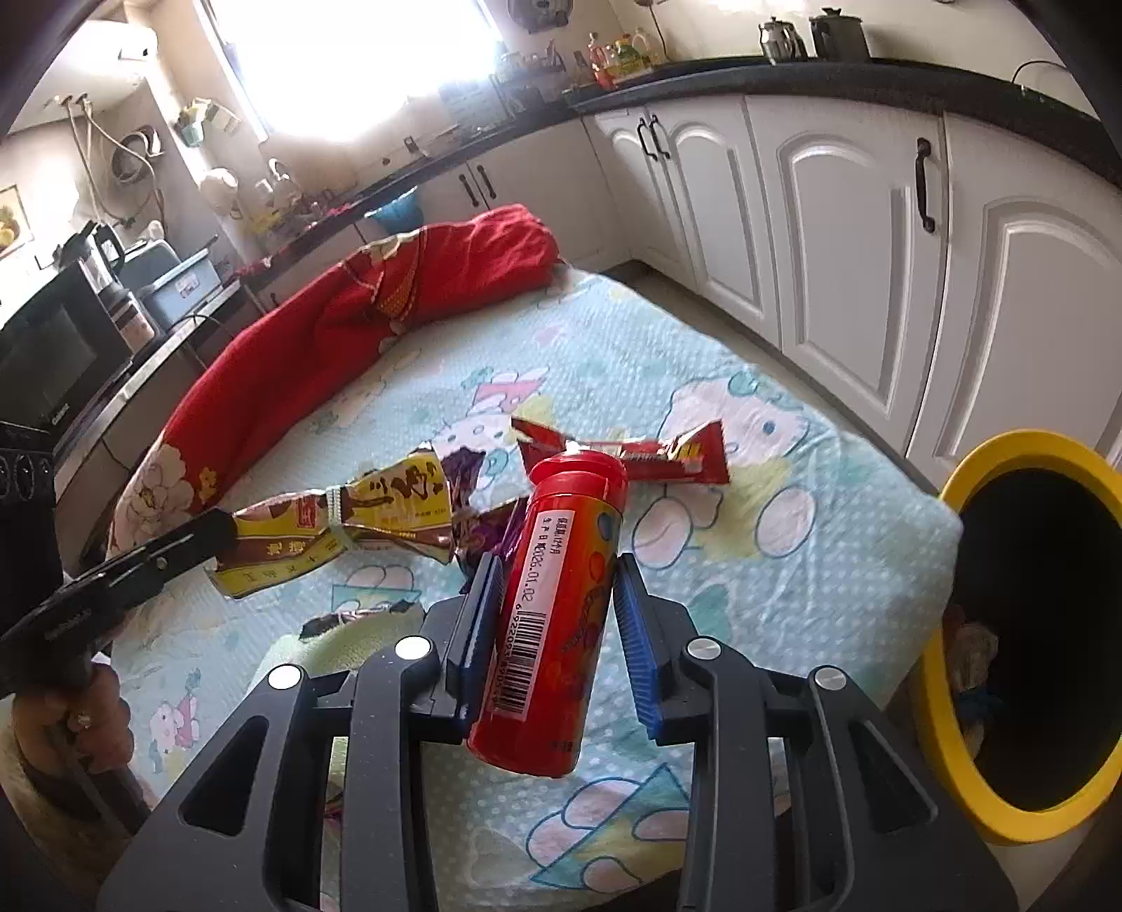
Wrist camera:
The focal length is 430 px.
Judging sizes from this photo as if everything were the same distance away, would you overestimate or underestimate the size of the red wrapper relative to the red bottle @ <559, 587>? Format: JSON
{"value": "underestimate"}
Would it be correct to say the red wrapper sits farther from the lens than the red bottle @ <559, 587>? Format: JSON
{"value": "yes"}
